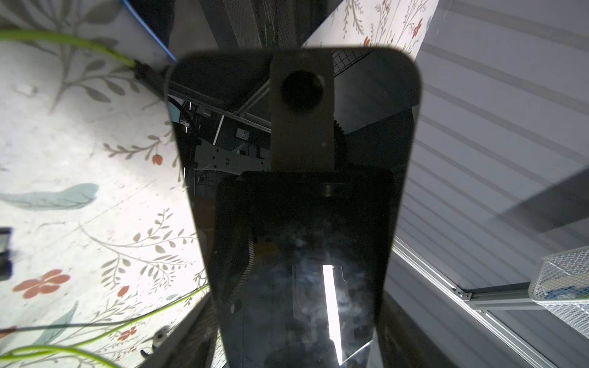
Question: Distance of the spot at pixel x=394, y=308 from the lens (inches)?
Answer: 3.2 in.

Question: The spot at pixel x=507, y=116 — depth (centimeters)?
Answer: 32.0 cm.

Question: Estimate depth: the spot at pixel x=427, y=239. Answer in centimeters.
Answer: 65.0 cm.

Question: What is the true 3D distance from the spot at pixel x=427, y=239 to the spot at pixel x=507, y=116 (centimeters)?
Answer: 43.2 cm.

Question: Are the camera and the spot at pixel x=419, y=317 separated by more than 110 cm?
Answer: No.

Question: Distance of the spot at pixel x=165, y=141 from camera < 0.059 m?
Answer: No.

